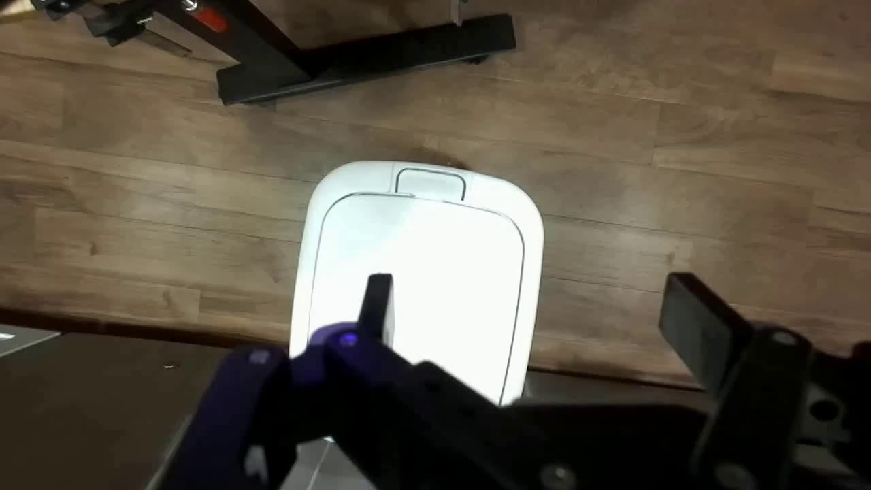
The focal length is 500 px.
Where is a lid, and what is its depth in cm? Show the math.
Location: (435, 258)
Opposite edges: (298, 255), (538, 297)
Size in the image = sqrt((538 - 298)^2 + (297 - 255)^2) = 244 px
Real size ≈ 31.3 cm
Distance from the camera = focal length * real size / size in the image = 500 * 31.3 / 244 = 64.1 cm
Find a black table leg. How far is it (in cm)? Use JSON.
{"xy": [368, 57], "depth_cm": 111.2}
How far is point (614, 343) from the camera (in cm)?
120.8
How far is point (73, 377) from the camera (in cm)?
92.5
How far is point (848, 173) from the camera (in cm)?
115.4
